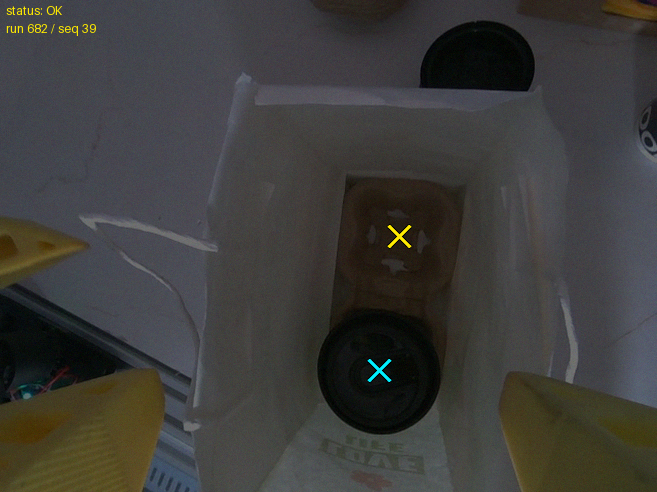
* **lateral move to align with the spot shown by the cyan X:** right: 0.035 metres
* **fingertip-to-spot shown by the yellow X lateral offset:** right: 0.069 metres
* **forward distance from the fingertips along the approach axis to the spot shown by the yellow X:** 0.296 metres
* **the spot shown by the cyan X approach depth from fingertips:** 0.147 metres
